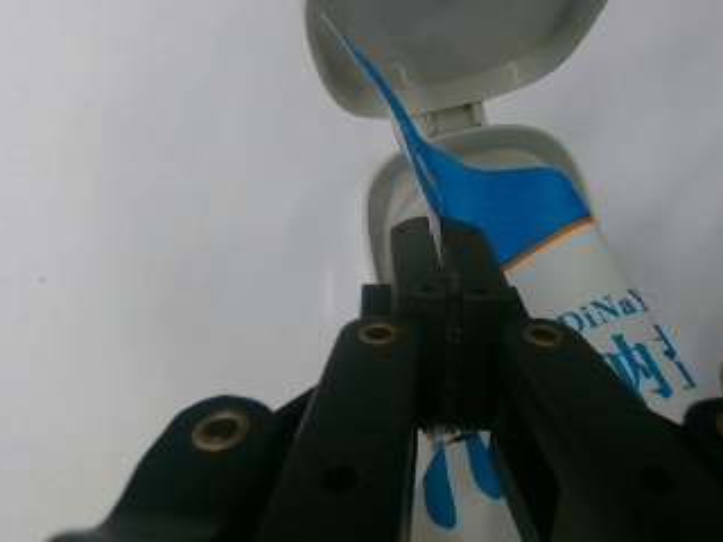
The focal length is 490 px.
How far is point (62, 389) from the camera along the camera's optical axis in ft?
0.882

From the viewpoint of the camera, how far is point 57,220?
0.281 metres

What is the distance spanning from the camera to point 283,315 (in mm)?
261

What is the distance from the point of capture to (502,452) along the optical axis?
0.080 metres

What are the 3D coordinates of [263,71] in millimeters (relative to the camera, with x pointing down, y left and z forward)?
(-112, 54, 279)

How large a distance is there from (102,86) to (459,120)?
228 mm

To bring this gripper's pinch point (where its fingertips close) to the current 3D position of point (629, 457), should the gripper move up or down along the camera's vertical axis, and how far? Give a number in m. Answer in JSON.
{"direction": "down", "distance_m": 0.019}

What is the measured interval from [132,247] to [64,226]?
0.134 ft

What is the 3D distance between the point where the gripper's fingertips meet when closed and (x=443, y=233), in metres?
0.011

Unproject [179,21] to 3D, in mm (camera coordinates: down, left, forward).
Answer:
(-143, 103, 289)

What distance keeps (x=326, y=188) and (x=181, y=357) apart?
11.7 cm

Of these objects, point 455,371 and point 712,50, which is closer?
point 455,371

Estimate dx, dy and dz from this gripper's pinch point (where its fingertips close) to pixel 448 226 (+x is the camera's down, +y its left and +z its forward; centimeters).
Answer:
(-1.3, -0.2, 0.6)

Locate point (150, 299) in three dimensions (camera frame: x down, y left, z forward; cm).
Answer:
(1.5, 11.1, 27.0)

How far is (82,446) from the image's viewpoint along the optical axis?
0.865ft

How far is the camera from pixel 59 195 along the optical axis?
11.15 inches

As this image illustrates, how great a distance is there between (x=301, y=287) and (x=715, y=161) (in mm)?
231

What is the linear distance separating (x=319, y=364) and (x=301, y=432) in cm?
19.8

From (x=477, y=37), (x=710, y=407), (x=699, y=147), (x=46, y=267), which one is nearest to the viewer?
(x=710, y=407)

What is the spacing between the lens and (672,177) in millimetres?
248

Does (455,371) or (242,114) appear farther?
(242,114)

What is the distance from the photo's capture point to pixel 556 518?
0.203ft

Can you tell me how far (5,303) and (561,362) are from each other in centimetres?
30.3

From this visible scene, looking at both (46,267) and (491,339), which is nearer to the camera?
(491,339)

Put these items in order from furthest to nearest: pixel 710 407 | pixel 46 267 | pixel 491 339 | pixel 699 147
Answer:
pixel 46 267 → pixel 699 147 → pixel 491 339 → pixel 710 407

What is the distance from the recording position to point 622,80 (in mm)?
258

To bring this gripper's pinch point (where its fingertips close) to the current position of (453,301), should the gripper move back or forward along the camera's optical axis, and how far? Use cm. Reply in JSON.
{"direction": "back", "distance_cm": 2.2}
